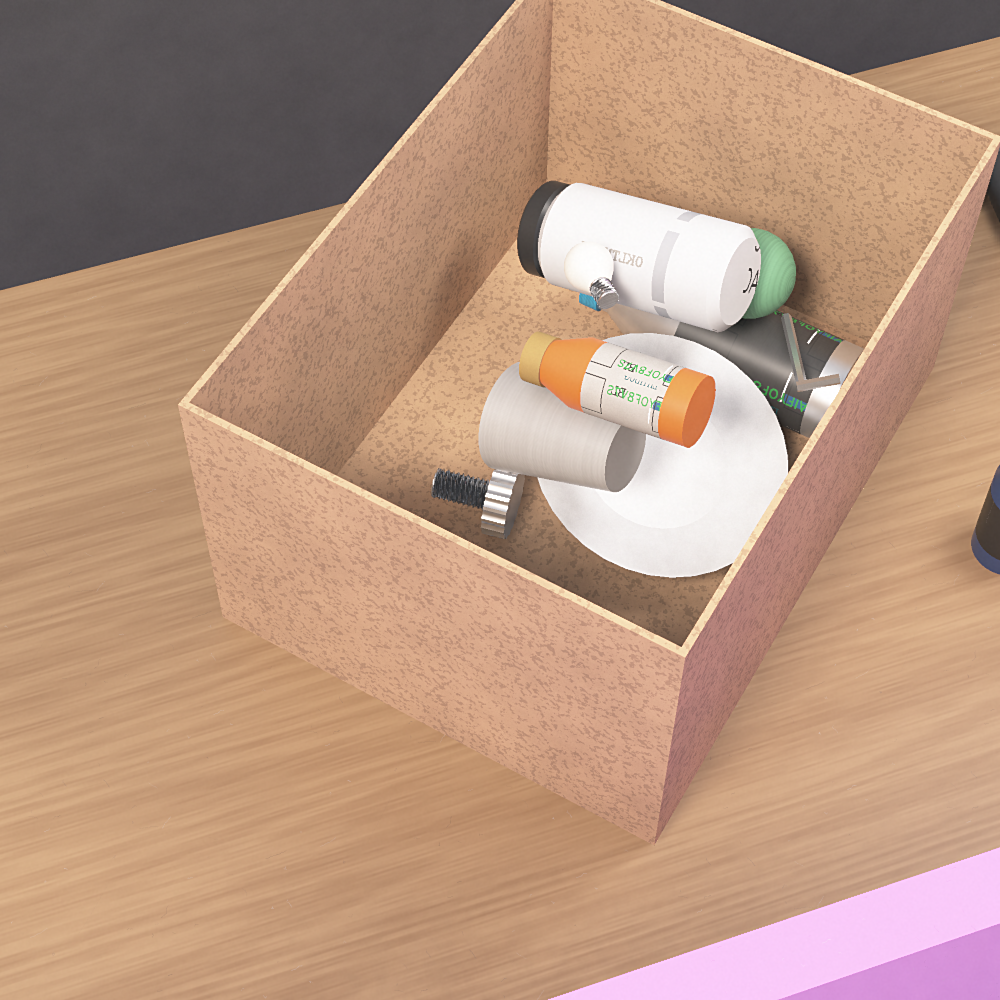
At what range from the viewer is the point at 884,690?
4.029 feet

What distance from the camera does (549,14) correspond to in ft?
4.234

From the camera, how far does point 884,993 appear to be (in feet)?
1.877

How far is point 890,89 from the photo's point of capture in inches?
59.37

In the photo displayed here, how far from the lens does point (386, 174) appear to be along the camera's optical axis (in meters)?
1.172

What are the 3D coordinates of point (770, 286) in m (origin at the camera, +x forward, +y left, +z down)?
(1.259, -0.167, -0.132)

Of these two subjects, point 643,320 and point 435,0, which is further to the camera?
point 435,0

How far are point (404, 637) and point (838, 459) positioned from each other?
266 millimetres

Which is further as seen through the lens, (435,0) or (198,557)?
(435,0)

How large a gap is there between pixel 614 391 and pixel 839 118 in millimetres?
242

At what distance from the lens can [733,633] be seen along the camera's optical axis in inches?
42.94

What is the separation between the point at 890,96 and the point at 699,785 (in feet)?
1.378

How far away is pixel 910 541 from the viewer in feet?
4.223

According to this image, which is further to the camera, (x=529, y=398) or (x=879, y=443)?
(x=879, y=443)

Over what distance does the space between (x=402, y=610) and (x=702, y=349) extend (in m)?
0.300

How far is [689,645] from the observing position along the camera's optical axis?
992 mm

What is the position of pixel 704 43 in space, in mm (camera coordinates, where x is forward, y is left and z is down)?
(1244, -125, -279)

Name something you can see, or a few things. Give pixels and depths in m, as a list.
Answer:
- bolt [484, 496]: 1.265 m
- bulb [592, 272]: 1.203 m
